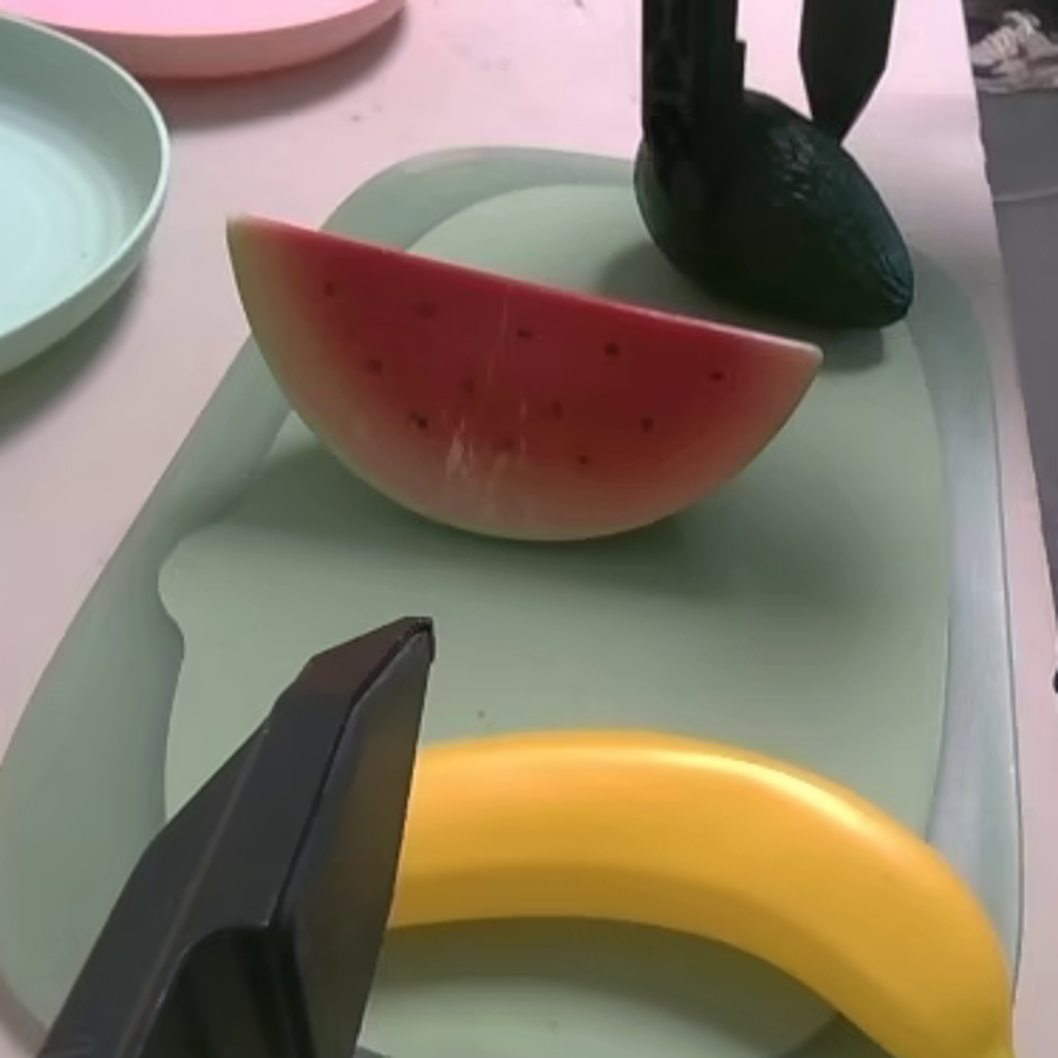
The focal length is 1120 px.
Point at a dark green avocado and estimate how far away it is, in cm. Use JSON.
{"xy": [801, 244], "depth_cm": 32.8}
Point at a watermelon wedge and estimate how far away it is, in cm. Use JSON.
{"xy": [513, 408], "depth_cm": 25.1}
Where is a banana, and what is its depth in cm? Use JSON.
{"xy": [731, 847], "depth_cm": 20.0}
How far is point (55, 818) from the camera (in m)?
0.221
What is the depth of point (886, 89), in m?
0.458
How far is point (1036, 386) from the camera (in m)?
1.614
